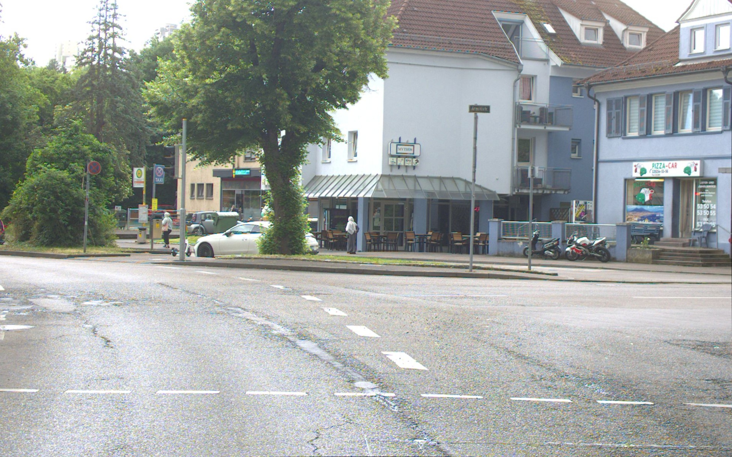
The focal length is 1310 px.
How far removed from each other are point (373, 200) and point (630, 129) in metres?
11.8

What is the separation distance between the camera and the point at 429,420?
9353 mm

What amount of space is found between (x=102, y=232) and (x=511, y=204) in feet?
76.9

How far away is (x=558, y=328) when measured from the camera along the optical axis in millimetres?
17817

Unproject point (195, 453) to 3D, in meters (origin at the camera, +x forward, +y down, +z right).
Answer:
(7.95, 1.39, -1.02)

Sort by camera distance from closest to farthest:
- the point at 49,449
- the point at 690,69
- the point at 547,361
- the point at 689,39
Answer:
the point at 49,449 < the point at 547,361 < the point at 690,69 < the point at 689,39

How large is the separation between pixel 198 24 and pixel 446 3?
2607 cm

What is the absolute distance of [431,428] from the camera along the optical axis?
9.06 metres

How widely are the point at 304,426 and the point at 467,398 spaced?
194cm

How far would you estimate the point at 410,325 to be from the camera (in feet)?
56.6

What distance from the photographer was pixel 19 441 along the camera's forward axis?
822cm

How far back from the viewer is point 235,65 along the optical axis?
121 ft

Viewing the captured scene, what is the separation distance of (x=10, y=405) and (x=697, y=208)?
143ft

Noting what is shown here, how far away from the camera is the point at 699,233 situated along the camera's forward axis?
166ft

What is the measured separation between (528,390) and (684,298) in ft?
53.3

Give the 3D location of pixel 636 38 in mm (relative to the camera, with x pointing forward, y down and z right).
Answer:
(63143, -8922, 13177)

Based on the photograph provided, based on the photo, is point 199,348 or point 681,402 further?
point 199,348

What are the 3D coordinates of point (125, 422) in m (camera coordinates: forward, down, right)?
(9.10, 1.37, -1.66)

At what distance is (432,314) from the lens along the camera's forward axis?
19.4 m

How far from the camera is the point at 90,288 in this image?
928 inches

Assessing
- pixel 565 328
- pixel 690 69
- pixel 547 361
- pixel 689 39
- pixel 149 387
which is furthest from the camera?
pixel 689 39

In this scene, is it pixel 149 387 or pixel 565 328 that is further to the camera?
pixel 565 328

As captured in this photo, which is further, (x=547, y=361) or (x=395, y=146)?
(x=395, y=146)
